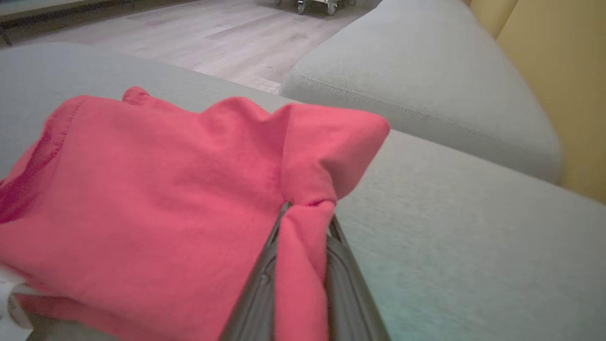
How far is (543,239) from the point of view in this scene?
185 mm

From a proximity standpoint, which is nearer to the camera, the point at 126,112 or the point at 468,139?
the point at 126,112

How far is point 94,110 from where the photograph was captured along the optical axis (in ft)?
0.423

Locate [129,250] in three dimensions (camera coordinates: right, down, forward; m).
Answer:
(-0.065, 0.023, 0.085)

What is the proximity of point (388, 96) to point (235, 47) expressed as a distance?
135.7cm

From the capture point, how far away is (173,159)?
0.350 feet

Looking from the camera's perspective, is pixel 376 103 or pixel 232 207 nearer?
pixel 232 207

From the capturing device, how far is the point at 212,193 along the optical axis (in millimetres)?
101

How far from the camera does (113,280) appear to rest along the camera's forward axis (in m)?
0.080

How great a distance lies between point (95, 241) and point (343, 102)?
0.427m

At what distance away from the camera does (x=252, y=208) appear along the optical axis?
10.1 cm

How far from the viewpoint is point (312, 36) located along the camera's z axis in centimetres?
174.6

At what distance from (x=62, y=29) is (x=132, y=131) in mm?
2208

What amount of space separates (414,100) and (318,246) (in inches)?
16.93

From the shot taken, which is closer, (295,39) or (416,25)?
(416,25)

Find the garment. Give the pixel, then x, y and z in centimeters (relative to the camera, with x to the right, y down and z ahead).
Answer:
[155, 199], at (-6.2, 0.4, 9.8)

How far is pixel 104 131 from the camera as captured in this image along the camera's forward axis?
0.121 m

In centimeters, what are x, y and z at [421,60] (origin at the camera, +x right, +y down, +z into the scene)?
(25.5, -27.8, 49.5)
